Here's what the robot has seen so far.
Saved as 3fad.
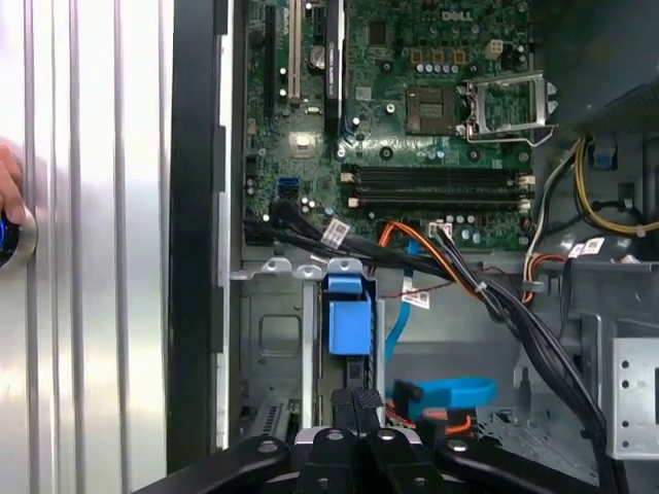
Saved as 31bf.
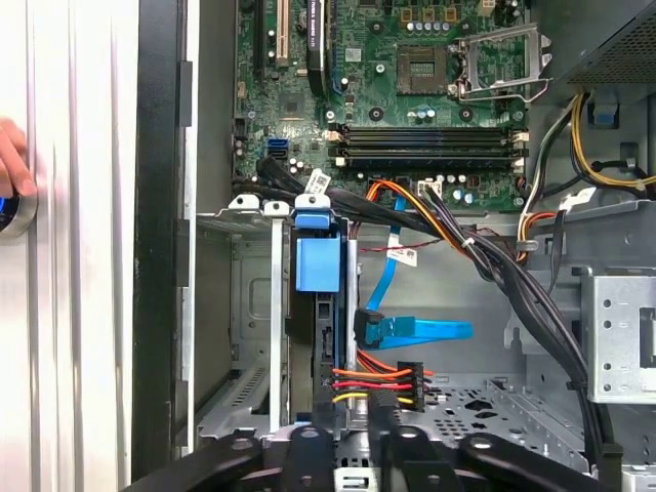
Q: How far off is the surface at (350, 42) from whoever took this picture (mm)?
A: Around 350 millimeters
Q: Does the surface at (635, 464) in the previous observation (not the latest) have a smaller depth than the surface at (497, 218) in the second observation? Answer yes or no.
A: Yes
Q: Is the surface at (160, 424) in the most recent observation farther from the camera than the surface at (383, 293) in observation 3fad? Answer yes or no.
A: No
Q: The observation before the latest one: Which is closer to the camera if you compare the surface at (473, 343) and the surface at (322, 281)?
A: The surface at (322, 281)
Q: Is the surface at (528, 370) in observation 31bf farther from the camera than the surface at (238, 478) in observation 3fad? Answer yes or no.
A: Yes
